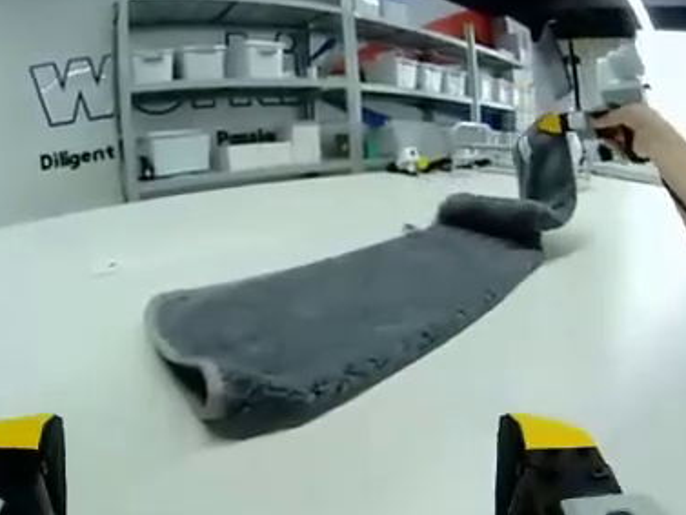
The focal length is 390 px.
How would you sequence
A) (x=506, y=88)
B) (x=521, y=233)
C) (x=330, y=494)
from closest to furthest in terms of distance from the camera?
(x=330, y=494) < (x=521, y=233) < (x=506, y=88)

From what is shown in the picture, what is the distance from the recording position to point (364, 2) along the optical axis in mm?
2483

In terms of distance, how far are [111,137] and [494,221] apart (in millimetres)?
2544

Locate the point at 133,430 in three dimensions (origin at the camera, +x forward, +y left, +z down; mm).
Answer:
(162, 104, 91)

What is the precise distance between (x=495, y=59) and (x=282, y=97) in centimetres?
249.2

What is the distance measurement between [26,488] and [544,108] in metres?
5.878

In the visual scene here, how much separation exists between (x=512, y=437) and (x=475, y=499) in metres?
0.058

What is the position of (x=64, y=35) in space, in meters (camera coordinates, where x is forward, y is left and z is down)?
(1.769, 1.803, -1.527)

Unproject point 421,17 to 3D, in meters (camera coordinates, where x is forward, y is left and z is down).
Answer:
(3.645, -0.978, -2.632)

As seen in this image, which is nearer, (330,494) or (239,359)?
(330,494)

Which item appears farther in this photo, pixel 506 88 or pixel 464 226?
pixel 506 88

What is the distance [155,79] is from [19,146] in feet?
3.496

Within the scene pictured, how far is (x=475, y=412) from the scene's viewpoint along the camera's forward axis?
18.4cm

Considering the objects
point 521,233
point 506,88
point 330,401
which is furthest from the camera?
point 506,88

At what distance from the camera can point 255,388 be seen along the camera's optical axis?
177 millimetres

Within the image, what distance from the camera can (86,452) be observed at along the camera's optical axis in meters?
0.140

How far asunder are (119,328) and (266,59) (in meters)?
2.273

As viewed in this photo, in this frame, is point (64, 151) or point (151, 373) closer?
point (151, 373)

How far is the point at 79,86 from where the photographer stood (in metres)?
1.940

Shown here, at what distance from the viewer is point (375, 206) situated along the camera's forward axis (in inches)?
29.15

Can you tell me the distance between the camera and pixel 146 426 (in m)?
0.167

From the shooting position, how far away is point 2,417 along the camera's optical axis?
144mm

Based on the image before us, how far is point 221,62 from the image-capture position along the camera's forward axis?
207.2 centimetres
